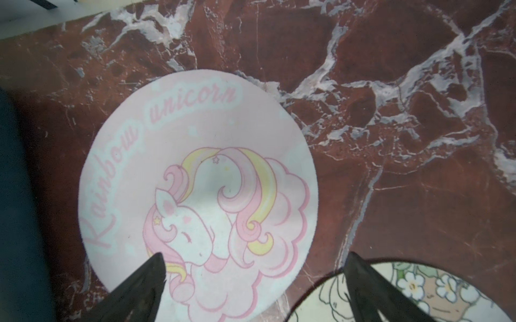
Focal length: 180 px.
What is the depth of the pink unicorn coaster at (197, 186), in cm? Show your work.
Actual size ≈ 18.2 cm
Edges: (79, 196), (317, 196)
Size in pixels = 317 − 79 = 238 px
Depth = focal length × actual size ÷ size in pixels = 180 × 18.2 ÷ 238 = 13.8 cm
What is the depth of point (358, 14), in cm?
14.0
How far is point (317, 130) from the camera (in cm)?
13.6
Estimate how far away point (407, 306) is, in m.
0.062
